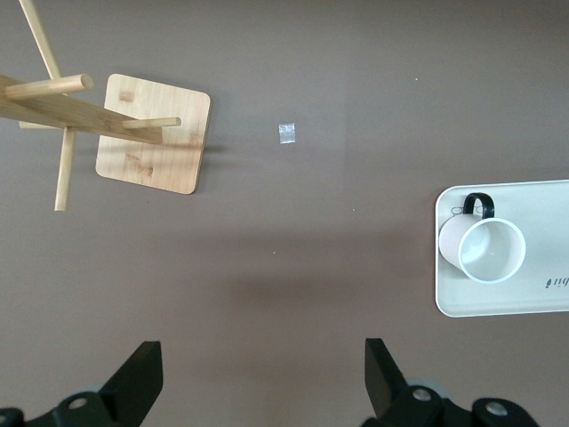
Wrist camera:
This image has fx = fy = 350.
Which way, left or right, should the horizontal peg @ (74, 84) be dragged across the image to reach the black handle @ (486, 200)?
right
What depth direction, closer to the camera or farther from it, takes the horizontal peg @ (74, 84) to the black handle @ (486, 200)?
farther
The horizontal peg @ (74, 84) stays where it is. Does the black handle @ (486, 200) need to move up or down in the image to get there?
up
